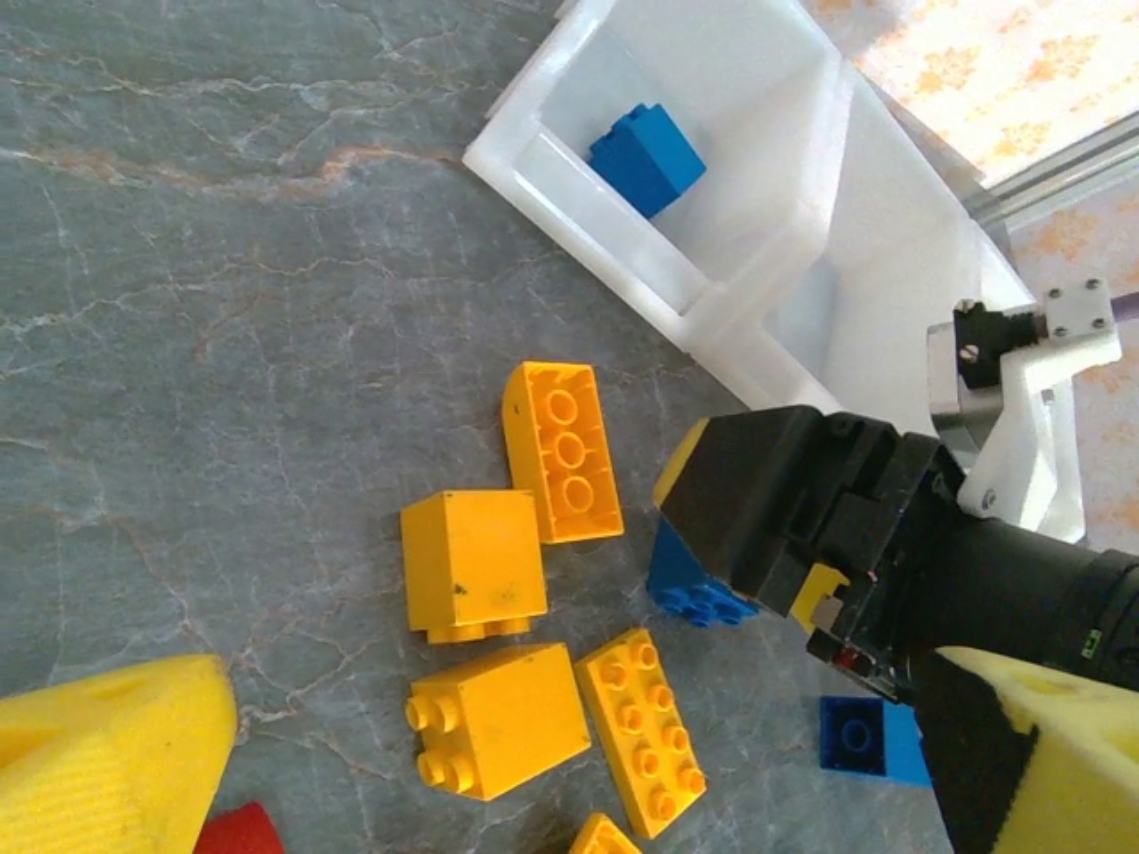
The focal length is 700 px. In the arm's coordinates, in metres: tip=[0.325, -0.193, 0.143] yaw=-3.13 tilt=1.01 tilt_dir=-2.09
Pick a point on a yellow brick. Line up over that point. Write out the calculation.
Yellow brick: at (500, 719)
Spot straight below the gripper: (272, 694)
Error right in the picture ≈ 0.053 m
Error up in the picture ≈ -0.007 m
Picture right, in the arm's axes = (cos(yaw), sin(yaw)) = (cos(-3.13), sin(-3.13)) = (-1.000, -0.012)
Picture up, in the arm's axes = (-sin(yaw), cos(yaw)) = (0.012, -1.000)
Move = error right × picture right + error up × picture up = 0.053 × (-1.000, -0.012) + (-0.007) × (0.012, -1.000) = (-0.053, 0.006) m
Goal = tip + move = (0.325, -0.193) + (-0.053, 0.006) = (0.272, -0.187) m
Length of the move = √((-0.053)² + 0.006²) = 0.053 m
Already lined up (within 0.02 m)? 0.053 ≥ 0.02, so no
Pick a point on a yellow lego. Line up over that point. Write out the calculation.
Yellow lego: at (552, 408)
Spot straight below the gripper: (272, 694)
Error right in the picture ≈ 0.081 m
Error up in the picture ≈ 0.099 m
Picture right, in the arm's axes = (cos(yaw), sin(yaw)) = (cos(-3.13), sin(-3.13)) = (-1.000, -0.012)
Picture up, in the arm's axes = (-sin(yaw), cos(yaw)) = (0.012, -1.000)
Move = error right × picture right + error up × picture up = 0.081 × (-1.000, -0.012) + 0.099 × (0.012, -1.000) = (-0.080, -0.100) m
Goal = tip + move = (0.325, -0.193) + (-0.080, -0.100) = (0.245, -0.293) m
Length of the move = √((-0.080)² + (-0.100)²) = 0.128 m
Already lined up (within 0.02 m)? 0.128 ≥ 0.02, so no
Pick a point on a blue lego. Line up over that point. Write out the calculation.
Blue lego: at (646, 159)
Spot straight below the gripper: (272, 694)
Error right in the picture ≈ 0.119 m
Error up in the picture ≈ 0.221 m
Picture right, in the arm's axes = (cos(yaw), sin(yaw)) = (cos(-3.13), sin(-3.13)) = (-1.000, -0.012)
Picture up, in the arm's axes = (-sin(yaw), cos(yaw)) = (0.012, -1.000)
Move = error right × picture right + error up × picture up = 0.119 × (-1.000, -0.012) + 0.221 × (0.012, -1.000) = (-0.116, -0.222) m
Goal = tip + move = (0.325, -0.193) + (-0.116, -0.222) = (0.209, -0.415) m
Length of the move = √((-0.116)² + (-0.222)²) = 0.250 m
Already lined up (within 0.02 m)? 0.250 ≥ 0.02, so no
